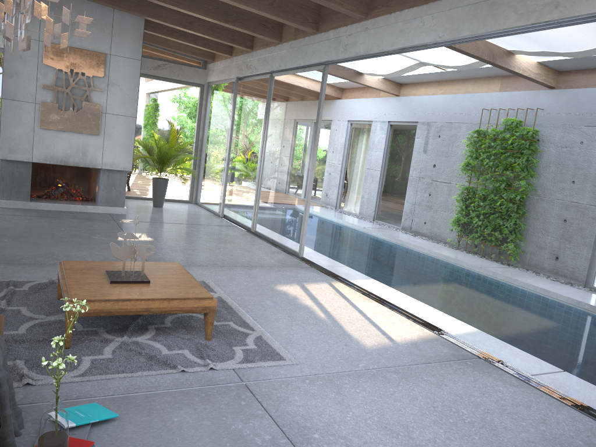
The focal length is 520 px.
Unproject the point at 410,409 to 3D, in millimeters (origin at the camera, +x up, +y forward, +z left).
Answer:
(-1185, 3288, -717)

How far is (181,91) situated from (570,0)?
8.94 m

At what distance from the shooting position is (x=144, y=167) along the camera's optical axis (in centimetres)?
1128

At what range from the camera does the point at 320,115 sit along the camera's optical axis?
23.6 feet

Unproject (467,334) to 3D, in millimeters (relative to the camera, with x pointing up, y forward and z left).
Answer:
(-1067, 4967, -1633)

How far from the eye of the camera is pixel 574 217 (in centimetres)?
818

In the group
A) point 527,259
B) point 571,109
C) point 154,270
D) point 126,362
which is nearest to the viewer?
point 126,362

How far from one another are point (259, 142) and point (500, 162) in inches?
171

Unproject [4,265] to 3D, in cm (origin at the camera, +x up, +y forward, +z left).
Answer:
(-42, 519, 295)

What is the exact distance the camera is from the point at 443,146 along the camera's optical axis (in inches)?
426

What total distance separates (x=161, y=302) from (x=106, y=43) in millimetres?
6391

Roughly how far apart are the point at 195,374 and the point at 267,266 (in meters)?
3.33

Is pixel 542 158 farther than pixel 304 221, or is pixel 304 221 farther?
pixel 542 158

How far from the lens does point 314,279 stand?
20.7 feet

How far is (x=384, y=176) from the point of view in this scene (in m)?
12.7

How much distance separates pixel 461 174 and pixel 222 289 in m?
6.33

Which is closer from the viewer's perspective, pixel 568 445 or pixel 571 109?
pixel 568 445

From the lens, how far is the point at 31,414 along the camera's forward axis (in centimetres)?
268

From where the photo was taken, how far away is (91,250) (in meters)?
6.27

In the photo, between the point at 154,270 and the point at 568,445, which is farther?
the point at 154,270

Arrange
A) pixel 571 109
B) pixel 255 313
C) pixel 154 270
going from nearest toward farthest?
pixel 154 270
pixel 255 313
pixel 571 109

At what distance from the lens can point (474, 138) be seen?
9.91 meters

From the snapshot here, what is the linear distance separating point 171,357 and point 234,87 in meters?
7.36
